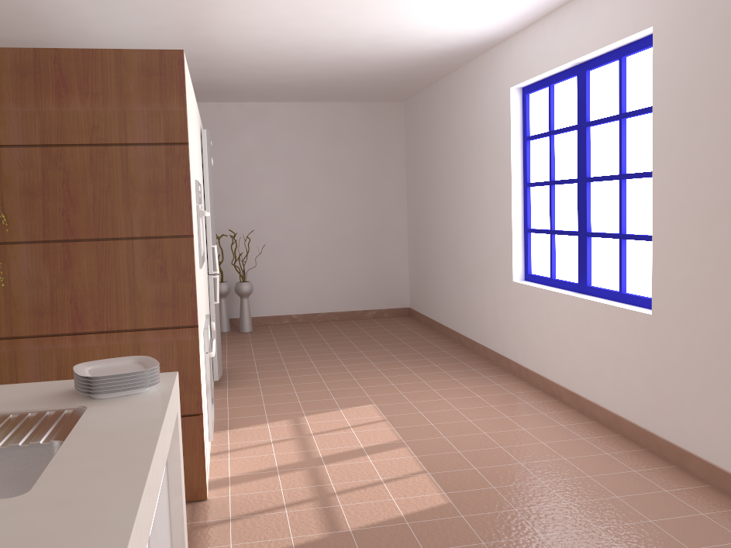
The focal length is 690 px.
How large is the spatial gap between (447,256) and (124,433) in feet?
17.3

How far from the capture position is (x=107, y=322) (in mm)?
2968

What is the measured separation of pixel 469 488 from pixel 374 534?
0.61 m

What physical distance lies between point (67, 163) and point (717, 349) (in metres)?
2.92

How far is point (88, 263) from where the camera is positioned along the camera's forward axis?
9.61ft

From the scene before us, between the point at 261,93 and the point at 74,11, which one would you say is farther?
the point at 261,93

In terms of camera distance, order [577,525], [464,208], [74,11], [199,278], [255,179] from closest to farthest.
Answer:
[577,525] → [199,278] → [74,11] → [464,208] → [255,179]

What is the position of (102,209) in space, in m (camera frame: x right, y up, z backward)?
(-1.12, 0.27, -2.92)

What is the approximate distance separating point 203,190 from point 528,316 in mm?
2508

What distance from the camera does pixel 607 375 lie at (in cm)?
395

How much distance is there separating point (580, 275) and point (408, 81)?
3083 millimetres

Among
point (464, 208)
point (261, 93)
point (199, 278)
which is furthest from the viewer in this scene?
point (261, 93)

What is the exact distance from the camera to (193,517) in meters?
2.96

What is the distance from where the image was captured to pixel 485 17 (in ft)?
14.5

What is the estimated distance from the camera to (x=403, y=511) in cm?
295

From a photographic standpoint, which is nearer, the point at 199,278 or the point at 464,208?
the point at 199,278

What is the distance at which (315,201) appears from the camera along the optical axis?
782cm

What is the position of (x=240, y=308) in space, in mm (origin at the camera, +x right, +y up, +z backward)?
(-1343, -375, -7397)

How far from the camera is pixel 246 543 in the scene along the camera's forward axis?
2.71m

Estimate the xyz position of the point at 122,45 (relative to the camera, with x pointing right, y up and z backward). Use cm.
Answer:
(-172, 162, -484)

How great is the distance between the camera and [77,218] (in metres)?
2.91

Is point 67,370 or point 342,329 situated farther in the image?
point 342,329

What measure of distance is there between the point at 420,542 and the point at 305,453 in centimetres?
115
